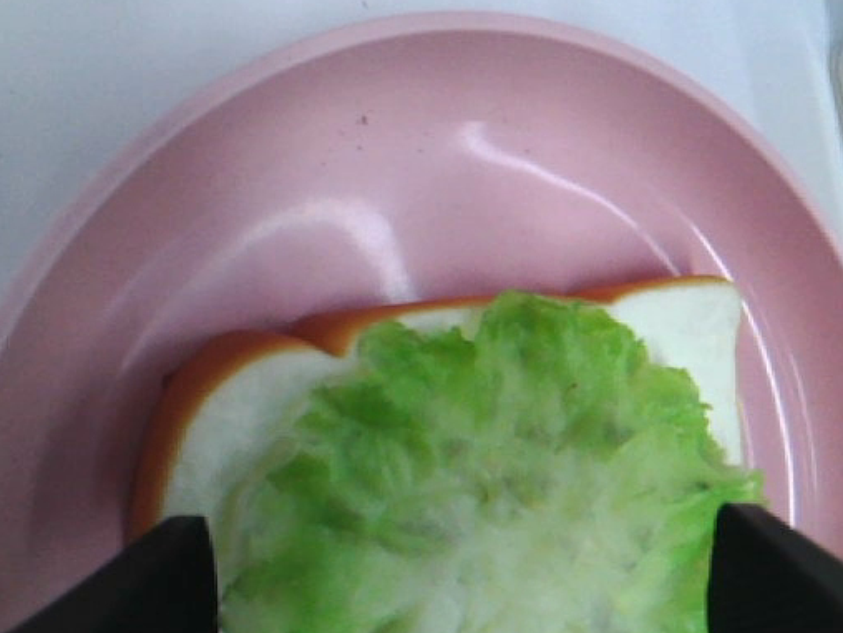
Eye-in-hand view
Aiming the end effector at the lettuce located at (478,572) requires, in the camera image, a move down.
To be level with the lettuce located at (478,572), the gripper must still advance 3 cm.
